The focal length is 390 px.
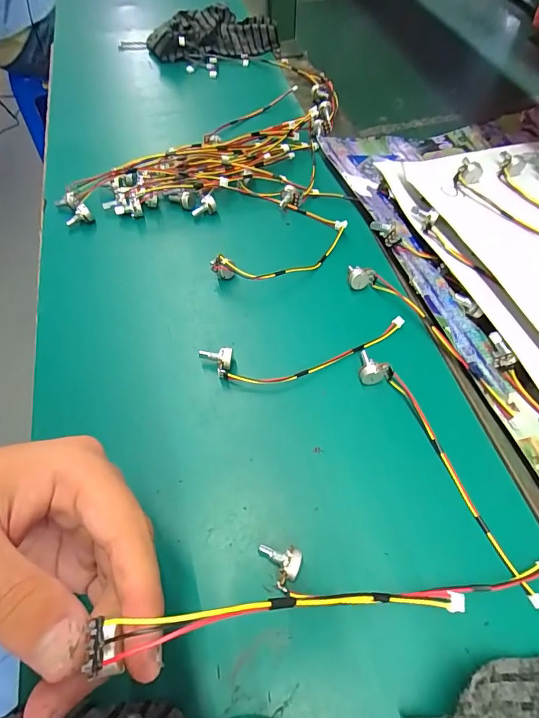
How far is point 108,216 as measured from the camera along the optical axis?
0.385m

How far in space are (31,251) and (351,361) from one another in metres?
1.772

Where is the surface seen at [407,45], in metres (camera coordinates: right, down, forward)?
(0.267, -0.609, 0.745)

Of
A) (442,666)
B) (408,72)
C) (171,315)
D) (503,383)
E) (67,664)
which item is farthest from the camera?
(408,72)

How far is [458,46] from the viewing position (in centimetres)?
74.5

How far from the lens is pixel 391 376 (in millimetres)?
283

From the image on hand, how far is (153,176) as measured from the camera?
0.385m

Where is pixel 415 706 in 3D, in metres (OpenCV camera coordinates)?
(0.074, 0.176, 0.201)

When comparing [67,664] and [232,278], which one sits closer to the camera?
[67,664]

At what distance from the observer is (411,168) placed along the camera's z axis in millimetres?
371

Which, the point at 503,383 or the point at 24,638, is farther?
the point at 503,383

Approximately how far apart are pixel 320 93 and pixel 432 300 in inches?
13.02

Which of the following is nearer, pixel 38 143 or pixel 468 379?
pixel 468 379

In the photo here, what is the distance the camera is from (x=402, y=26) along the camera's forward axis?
28.54 inches

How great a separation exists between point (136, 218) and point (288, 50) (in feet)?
1.313

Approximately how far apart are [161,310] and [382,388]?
18.9cm

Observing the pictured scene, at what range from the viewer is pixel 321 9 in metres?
0.682

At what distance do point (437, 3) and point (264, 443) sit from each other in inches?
41.16

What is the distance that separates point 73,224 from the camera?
0.371m

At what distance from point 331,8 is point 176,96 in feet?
1.195

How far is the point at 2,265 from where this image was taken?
5.446 ft

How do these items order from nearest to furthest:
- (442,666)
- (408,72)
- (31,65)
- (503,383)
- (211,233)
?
(442,666) < (503,383) < (211,233) < (408,72) < (31,65)

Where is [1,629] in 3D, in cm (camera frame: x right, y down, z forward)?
(-8.1, 8.2, 12.1)
